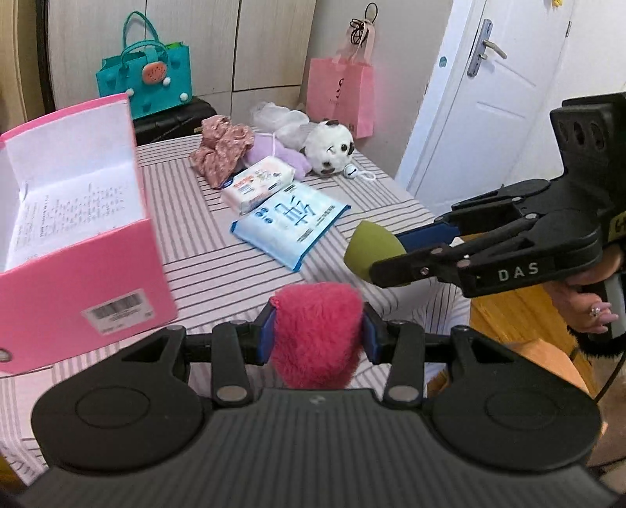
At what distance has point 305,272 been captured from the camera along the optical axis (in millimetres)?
284

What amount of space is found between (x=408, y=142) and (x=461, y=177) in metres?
0.453

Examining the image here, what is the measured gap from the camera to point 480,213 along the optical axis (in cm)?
19.0

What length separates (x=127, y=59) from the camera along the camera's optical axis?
61.8 cm

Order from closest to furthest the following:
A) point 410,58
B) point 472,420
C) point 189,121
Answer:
point 472,420
point 410,58
point 189,121

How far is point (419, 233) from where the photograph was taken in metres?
0.211

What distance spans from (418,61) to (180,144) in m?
0.724

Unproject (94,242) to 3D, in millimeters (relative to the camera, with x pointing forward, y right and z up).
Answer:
(131, -125, -1)

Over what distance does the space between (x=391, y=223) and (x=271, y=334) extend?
0.274m

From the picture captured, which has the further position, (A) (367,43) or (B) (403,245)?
(A) (367,43)

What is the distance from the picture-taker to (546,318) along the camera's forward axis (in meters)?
1.153

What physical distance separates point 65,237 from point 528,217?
1.385 ft

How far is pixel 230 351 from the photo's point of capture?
0.083 meters

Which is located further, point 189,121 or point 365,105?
point 365,105

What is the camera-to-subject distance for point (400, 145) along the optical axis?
35.57 inches

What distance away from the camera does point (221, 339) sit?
9.1 centimetres

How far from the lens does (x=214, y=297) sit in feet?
0.799

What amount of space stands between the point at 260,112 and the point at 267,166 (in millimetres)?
98

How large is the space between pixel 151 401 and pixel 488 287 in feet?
0.479

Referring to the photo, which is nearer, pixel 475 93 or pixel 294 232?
pixel 294 232

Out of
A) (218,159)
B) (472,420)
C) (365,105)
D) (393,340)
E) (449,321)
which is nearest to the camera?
(472,420)

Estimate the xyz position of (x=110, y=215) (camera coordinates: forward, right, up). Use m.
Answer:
(0.278, -0.238, 0.030)

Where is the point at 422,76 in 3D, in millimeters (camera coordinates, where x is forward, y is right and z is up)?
(736, 319, 497)
